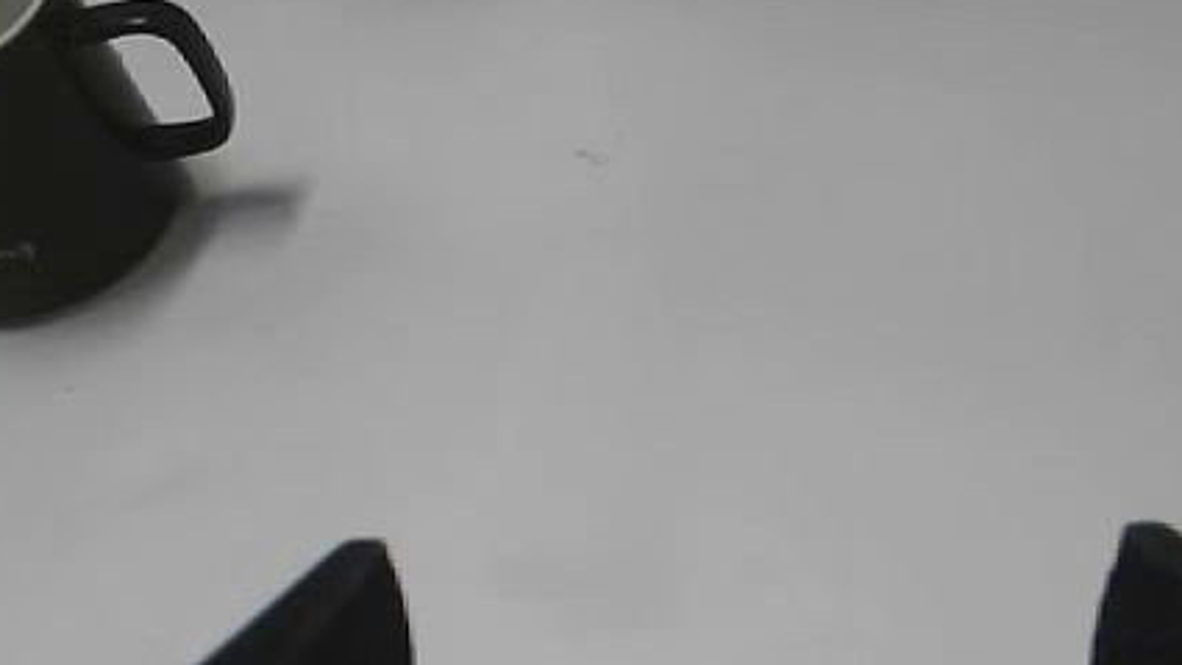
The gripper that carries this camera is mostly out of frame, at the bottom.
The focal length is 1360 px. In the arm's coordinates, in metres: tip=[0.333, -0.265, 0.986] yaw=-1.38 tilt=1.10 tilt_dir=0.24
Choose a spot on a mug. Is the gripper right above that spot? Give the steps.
Mug: at (26, 168)
Spot straight below the gripper: below the image
Error right in the image ≈ -0.214 m
Error up in the image ≈ 0.231 m
Image right, in the arm's axes = (cos(yaw), sin(yaw)) = (cos(-1.38), sin(-1.38)) = (0.190, -0.982)
Image up, in the arm's axes = (-sin(yaw), cos(yaw)) = (0.982, 0.190)
Move = error right × image right + error up × image up = -0.214 × (0.190, -0.982) + 0.231 × (0.982, 0.190) = (0.186, 0.254) m
New position = tip + move = (0.333, -0.265) + (0.186, 0.254) = (0.519, -0.011) m
Distance to move = √(0.186² + 0.254²) = 0.315 m
Lined up (within 0.02 m)? 0.315 ≥ 0.02, so no
